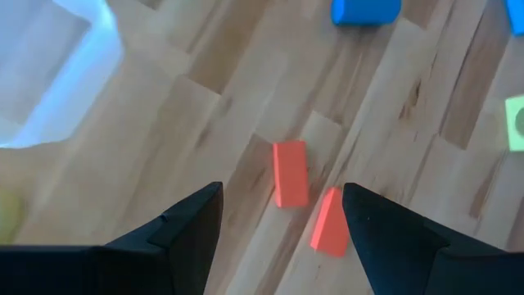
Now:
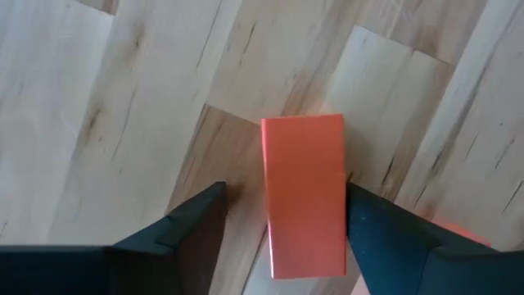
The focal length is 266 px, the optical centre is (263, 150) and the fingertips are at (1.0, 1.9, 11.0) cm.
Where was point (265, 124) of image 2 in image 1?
[276, 145]
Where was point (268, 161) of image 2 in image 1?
[277, 163]
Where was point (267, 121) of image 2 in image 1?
[277, 144]
